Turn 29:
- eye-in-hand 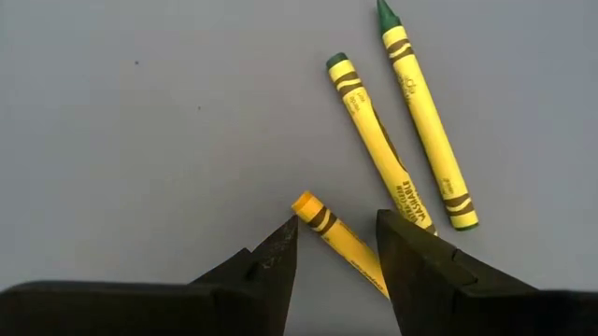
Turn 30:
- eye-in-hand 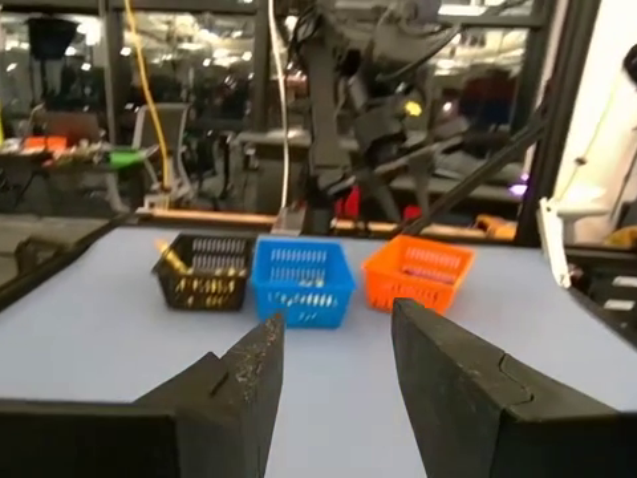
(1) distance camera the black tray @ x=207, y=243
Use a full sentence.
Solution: The estimated depth of the black tray @ x=207, y=243 from the camera is 61.1 centimeters.
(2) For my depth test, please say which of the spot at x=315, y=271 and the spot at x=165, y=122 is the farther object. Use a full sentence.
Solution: Depth comparison of the spot at x=315, y=271 and the spot at x=165, y=122: the farther is the spot at x=165, y=122.
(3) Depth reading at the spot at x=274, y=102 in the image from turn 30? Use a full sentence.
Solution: The spot at x=274, y=102 in the image from turn 30 appears at a camera distance of 117.9 centimeters.
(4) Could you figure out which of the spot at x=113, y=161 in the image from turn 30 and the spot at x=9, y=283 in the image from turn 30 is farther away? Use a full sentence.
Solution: Of the spot at x=113, y=161 in the image from turn 30 and the spot at x=9, y=283 in the image from turn 30, the camera is farther from the spot at x=113, y=161 in the image from turn 30.
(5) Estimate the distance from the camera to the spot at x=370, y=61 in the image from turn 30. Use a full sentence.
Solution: From the look of it, the spot at x=370, y=61 in the image from turn 30 is 49.3 centimeters from the camera.
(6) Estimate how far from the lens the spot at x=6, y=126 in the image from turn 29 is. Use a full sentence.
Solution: From the look of it, the spot at x=6, y=126 in the image from turn 29 is 10.0 centimeters from the camera.
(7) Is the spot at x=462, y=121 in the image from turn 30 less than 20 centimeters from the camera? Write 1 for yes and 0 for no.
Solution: 0
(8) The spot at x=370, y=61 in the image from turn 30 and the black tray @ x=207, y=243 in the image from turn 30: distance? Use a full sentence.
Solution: Between the spot at x=370, y=61 in the image from turn 30 and the black tray @ x=207, y=243 in the image from turn 30, the distance is 32.4 centimeters.
